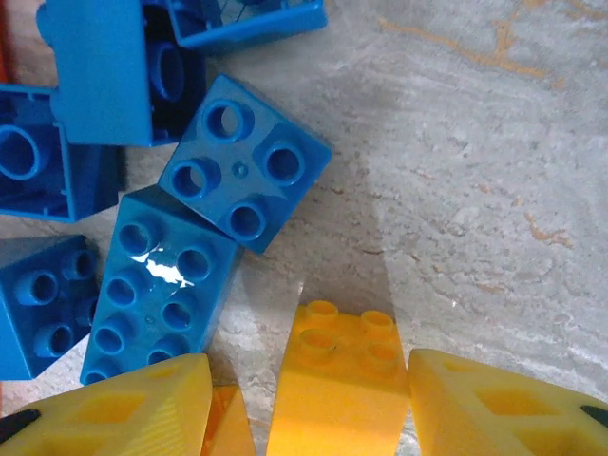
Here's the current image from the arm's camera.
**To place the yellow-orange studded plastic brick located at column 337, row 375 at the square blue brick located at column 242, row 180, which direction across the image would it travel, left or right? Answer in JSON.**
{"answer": "left"}

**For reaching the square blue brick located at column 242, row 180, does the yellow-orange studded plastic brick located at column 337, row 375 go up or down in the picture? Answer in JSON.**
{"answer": "up"}

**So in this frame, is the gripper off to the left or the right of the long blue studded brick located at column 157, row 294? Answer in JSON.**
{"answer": "right"}

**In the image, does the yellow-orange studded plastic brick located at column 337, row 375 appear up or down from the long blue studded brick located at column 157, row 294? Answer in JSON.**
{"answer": "down"}

